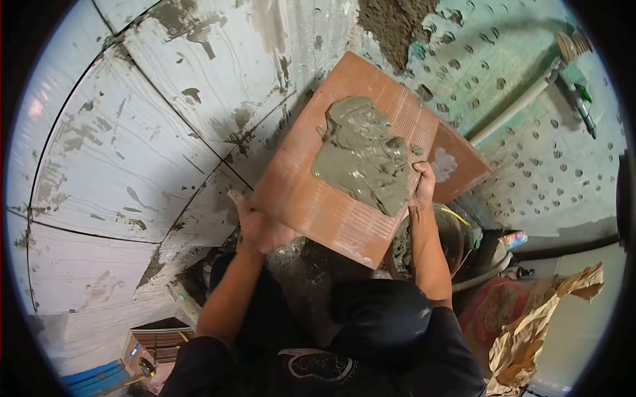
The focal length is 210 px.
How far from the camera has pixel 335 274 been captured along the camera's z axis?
70.5 cm

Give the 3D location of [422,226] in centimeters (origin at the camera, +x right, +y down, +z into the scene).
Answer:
(20.9, 5.1, 37.7)

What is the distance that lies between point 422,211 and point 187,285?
0.798 metres

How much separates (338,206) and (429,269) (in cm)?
23.5

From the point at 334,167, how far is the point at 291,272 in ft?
1.633

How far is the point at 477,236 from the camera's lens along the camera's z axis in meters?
0.738

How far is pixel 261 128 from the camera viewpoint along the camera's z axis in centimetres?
45.8

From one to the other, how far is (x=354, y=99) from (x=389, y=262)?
435 mm

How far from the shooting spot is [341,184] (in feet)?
1.030

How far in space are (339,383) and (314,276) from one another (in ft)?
1.600

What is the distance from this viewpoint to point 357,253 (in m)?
0.338

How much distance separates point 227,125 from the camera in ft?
1.148

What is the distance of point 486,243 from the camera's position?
67.9cm

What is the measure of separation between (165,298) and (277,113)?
2.508 ft

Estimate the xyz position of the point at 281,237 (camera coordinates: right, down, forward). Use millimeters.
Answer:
(-68, 65, 358)

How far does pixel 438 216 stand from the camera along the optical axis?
1.933 ft

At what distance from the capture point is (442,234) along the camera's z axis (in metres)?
0.610

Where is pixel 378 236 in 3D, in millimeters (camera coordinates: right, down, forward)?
(105, 62, 345)
